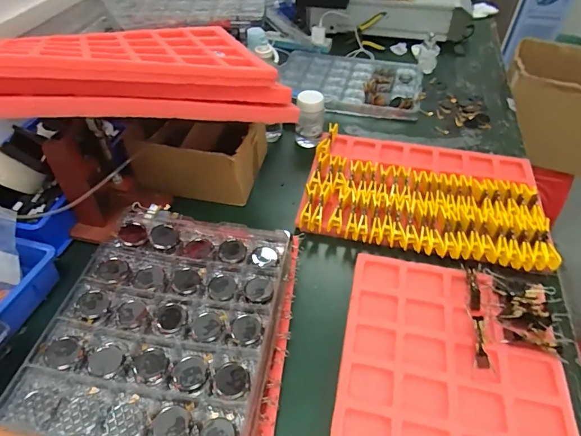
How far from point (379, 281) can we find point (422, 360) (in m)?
0.160

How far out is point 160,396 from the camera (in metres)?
0.518

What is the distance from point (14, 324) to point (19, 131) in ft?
1.176

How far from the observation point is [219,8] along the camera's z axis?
97.9cm

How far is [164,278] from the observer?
64.7 centimetres

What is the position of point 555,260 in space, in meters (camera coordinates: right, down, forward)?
(0.479, 0.077, 0.737)

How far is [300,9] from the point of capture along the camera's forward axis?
159.0 cm

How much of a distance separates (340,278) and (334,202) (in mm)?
187

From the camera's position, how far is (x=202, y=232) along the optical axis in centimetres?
70.9

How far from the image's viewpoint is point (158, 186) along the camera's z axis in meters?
0.896

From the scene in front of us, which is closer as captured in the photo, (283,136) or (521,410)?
(521,410)

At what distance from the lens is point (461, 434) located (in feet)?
1.843

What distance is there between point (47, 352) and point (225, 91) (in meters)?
0.460

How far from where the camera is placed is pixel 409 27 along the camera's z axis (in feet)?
4.904

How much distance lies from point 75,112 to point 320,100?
1.859 ft

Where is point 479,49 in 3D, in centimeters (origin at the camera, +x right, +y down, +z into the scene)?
(69.8, -62.2, 150.8)

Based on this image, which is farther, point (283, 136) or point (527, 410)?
point (283, 136)

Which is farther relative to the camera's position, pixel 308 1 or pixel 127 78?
pixel 308 1

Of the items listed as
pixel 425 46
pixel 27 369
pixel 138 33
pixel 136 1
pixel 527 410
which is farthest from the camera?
pixel 425 46

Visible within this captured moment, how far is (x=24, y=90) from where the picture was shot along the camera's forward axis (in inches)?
22.24

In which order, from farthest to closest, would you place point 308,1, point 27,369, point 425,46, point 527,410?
point 308,1, point 425,46, point 527,410, point 27,369

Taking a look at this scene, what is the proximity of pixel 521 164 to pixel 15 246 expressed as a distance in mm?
1085

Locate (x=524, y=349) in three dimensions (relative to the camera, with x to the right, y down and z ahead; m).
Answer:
(0.371, 0.208, 0.647)
